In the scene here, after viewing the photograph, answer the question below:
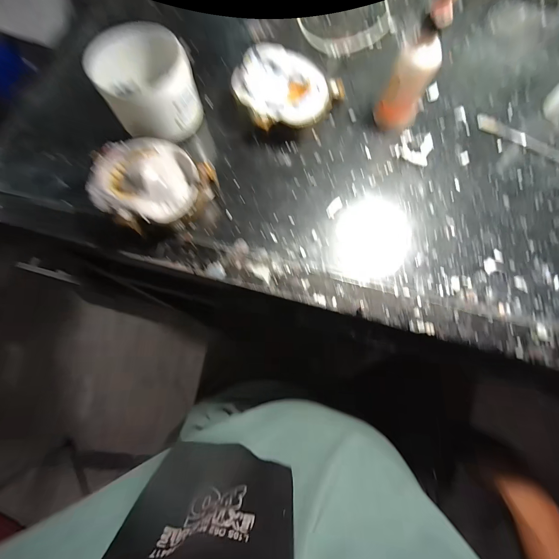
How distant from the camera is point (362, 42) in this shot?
0.347 meters

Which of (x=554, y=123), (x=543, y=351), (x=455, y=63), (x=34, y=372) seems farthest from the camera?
(x=34, y=372)

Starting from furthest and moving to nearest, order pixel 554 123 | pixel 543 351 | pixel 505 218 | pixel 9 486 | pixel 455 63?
pixel 9 486 → pixel 455 63 → pixel 554 123 → pixel 505 218 → pixel 543 351

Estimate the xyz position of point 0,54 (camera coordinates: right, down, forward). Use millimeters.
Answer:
(-431, -348, 416)

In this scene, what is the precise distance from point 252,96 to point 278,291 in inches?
8.36

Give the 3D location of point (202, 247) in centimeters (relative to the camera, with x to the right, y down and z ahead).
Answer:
(-7.7, -3.2, 26.9)

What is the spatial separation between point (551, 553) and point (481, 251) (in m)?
0.336

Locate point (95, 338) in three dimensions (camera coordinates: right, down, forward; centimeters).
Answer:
(-67.2, 21.5, 98.3)

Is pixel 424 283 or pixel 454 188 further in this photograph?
pixel 454 188

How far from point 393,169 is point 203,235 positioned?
8.40 inches

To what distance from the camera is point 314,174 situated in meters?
0.289

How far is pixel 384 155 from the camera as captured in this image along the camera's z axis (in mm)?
293

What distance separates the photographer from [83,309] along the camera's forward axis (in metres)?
0.984

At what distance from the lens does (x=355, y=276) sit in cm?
25.6

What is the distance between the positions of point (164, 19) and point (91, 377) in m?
1.104

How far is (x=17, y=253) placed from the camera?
126.6 centimetres

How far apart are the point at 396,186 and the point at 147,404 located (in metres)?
1.059

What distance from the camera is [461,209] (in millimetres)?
271

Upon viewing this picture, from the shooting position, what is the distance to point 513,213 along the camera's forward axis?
0.880 feet

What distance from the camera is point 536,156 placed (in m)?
0.288

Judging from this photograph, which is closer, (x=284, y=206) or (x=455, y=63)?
(x=284, y=206)

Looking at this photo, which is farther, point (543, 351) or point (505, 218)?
point (505, 218)

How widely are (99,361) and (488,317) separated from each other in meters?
1.133
